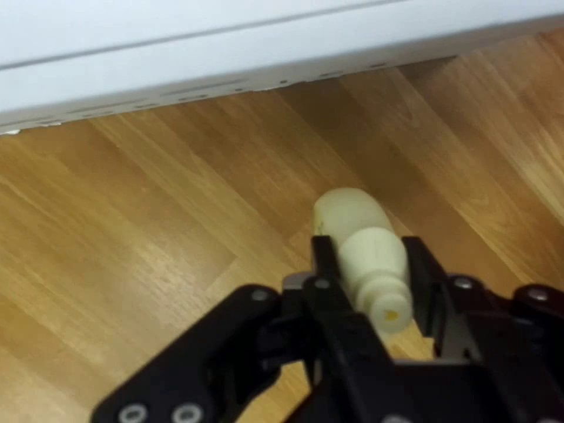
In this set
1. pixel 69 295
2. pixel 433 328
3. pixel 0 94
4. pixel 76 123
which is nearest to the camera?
pixel 0 94

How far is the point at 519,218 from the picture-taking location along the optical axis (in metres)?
0.241

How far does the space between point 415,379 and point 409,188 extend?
157mm

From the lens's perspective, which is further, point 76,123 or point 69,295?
point 69,295

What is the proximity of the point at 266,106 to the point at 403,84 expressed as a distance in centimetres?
7.2

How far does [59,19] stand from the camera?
0.110m

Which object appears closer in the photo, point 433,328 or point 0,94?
point 0,94

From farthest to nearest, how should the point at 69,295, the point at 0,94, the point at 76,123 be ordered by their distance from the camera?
the point at 69,295 > the point at 76,123 > the point at 0,94

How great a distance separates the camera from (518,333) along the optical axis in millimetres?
96

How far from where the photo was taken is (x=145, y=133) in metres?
0.221

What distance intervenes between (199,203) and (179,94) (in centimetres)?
8.7

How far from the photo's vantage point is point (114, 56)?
11.3 centimetres

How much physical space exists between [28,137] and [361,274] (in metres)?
0.181

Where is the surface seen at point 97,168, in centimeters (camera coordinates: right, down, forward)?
(-9.5, -2.2, 22.4)

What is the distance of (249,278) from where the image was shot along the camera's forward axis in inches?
9.49

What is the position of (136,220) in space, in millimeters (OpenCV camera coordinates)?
(-77, 5, 231)

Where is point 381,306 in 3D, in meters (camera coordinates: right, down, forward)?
(0.032, 0.030, 0.136)

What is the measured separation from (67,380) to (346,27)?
24.4 centimetres

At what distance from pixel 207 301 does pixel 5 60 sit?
162 mm

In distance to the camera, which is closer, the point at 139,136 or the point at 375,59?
the point at 375,59

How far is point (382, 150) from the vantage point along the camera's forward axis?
22.9 cm

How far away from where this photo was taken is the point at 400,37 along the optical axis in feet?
0.380

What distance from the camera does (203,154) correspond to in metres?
0.225
